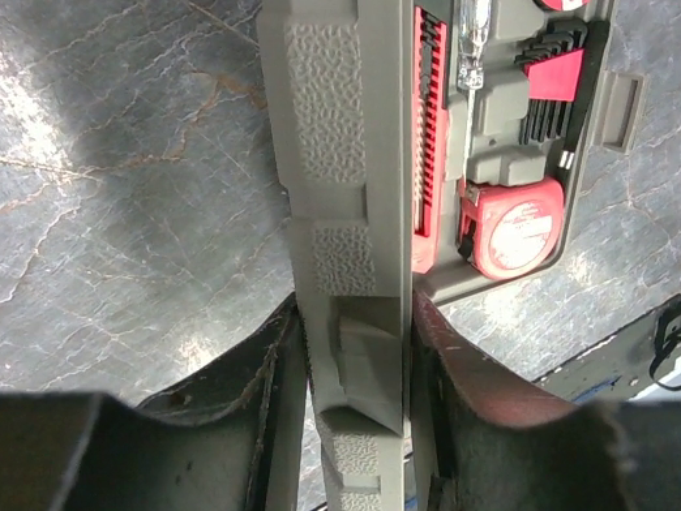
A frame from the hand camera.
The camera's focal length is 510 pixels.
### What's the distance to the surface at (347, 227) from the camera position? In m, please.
0.108

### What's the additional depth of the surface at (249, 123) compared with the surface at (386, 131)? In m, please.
0.121

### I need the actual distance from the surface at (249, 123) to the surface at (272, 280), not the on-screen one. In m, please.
0.083

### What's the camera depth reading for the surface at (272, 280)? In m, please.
0.263

